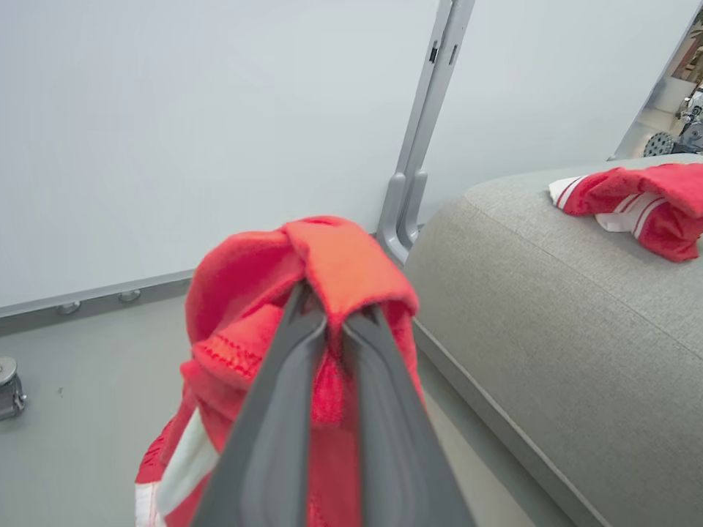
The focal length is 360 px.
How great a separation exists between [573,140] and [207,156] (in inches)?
42.61

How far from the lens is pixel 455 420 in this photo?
2.040 feet

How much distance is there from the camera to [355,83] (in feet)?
2.033

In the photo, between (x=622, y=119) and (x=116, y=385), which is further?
(x=622, y=119)

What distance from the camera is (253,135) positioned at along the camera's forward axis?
0.571 m

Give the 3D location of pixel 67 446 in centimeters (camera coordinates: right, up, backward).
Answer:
(-38.5, -25.1, -45.3)

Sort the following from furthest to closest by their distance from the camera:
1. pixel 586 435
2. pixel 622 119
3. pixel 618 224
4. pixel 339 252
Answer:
pixel 622 119
pixel 618 224
pixel 586 435
pixel 339 252

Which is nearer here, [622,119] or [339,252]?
[339,252]

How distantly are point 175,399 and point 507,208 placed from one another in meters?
0.567

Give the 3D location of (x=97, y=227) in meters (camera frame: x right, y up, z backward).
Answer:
(-0.391, 0.056, -0.516)

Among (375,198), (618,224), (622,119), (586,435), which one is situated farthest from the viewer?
(622,119)

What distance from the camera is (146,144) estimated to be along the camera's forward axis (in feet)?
1.598

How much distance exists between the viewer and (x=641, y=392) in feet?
1.230

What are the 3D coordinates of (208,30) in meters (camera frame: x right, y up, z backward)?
(-0.188, 0.311, -0.446)

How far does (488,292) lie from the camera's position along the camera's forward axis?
492 millimetres

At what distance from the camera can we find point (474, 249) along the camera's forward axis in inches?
20.07

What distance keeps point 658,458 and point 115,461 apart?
63.0cm

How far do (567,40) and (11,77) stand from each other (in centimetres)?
105.9

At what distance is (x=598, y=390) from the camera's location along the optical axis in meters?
0.404

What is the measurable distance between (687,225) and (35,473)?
32.66 inches

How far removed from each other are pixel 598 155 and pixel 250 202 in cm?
124.1

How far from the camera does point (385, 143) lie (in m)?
0.739

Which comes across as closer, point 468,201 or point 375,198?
point 468,201
